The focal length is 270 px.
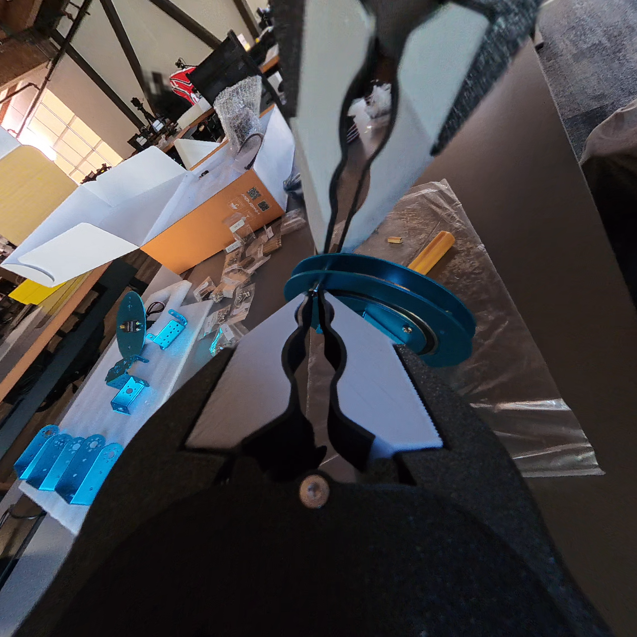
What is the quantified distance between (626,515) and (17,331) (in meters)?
1.83

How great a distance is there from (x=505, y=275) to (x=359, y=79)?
179 mm

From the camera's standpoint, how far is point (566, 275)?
18.9 centimetres

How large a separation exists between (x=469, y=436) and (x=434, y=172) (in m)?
0.34

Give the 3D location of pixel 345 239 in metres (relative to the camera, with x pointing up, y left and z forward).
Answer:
(0.041, -0.014, 0.137)

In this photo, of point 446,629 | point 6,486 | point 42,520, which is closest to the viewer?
point 446,629

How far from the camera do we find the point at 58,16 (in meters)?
4.87

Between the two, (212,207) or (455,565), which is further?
(212,207)

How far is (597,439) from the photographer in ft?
0.46

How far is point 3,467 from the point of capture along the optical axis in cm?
221.5

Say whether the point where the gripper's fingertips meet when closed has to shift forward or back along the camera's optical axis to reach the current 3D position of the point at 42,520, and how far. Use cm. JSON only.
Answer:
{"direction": "forward", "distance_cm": 19.8}

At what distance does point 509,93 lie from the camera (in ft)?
1.08

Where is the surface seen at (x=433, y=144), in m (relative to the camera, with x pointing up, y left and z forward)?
(0.072, -0.048, 0.111)

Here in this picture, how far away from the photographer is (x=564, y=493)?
13.5 cm

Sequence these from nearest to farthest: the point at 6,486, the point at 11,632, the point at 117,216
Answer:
the point at 11,632 < the point at 117,216 < the point at 6,486

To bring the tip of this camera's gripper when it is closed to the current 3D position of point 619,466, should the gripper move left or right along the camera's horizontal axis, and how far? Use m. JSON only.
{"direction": "right", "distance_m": 0.147}

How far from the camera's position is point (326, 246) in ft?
0.47

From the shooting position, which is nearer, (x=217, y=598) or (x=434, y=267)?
(x=217, y=598)

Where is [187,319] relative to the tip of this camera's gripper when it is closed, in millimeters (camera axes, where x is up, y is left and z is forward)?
(-16, 213, 282)

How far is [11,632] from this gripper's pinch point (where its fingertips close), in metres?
0.47

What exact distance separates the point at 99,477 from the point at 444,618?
408 millimetres

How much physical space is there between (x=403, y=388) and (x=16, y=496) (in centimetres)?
65.0

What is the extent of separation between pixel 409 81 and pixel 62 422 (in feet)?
2.15

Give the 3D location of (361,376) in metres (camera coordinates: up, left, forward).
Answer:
(-0.018, -0.013, 0.083)

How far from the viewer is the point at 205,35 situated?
16.078ft

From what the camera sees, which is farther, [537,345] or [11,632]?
[11,632]

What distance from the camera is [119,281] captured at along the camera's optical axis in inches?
45.36
